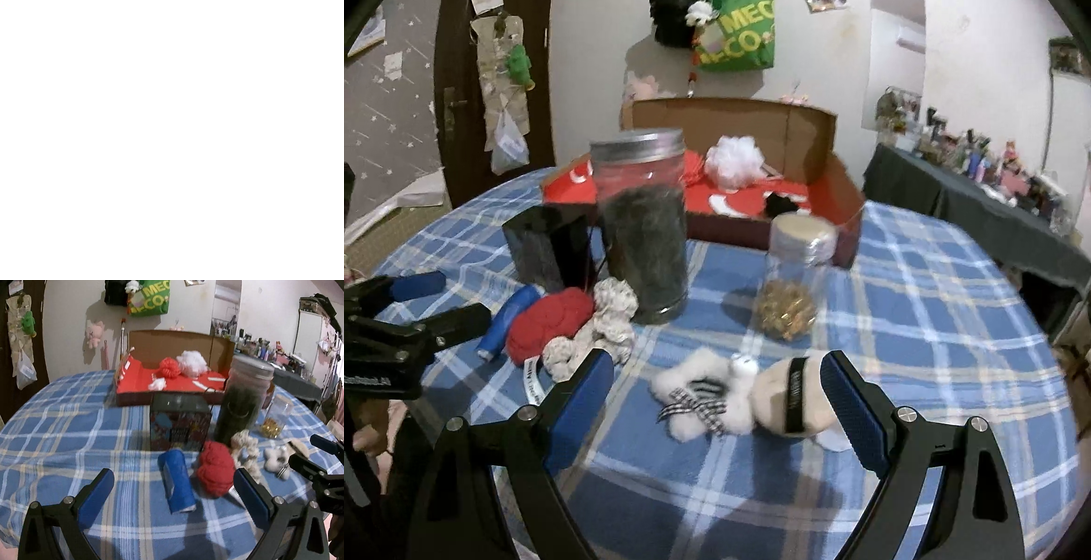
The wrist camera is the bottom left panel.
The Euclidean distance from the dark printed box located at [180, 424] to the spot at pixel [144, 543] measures 13 cm.
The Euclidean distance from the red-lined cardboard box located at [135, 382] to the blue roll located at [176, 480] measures 26 cm.
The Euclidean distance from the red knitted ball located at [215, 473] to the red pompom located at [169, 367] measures 32 cm.
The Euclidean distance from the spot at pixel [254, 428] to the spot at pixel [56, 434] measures 37 cm.
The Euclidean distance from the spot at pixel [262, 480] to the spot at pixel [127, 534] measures 17 cm.
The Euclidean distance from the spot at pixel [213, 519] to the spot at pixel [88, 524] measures 11 cm.
